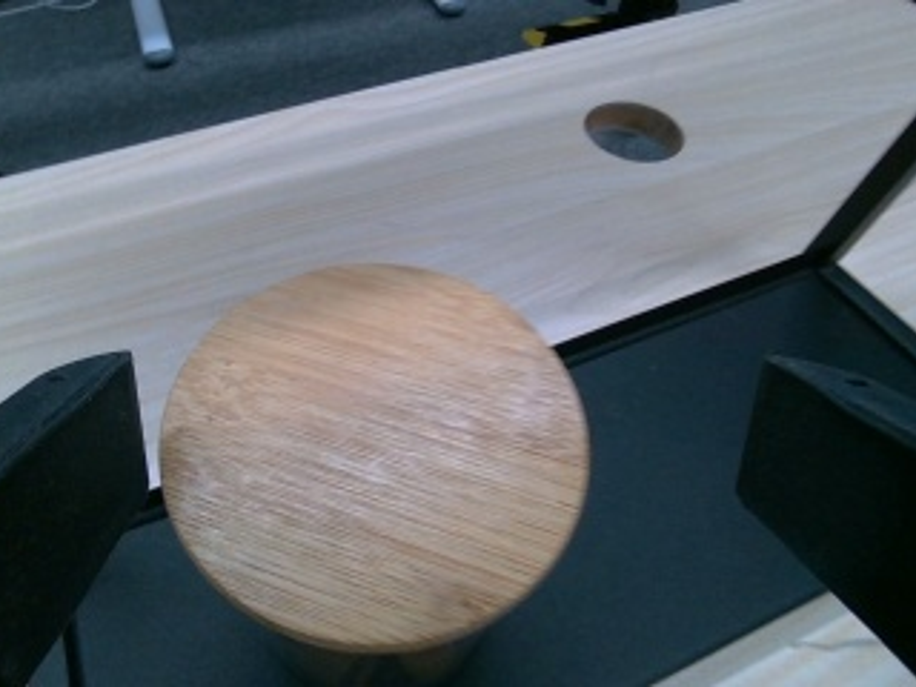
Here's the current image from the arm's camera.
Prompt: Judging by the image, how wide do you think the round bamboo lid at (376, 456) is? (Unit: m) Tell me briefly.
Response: For the round bamboo lid at (376, 456), the width is 0.066m.

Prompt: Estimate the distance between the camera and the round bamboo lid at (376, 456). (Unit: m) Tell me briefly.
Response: The depth of the round bamboo lid at (376, 456) is 0.098m.

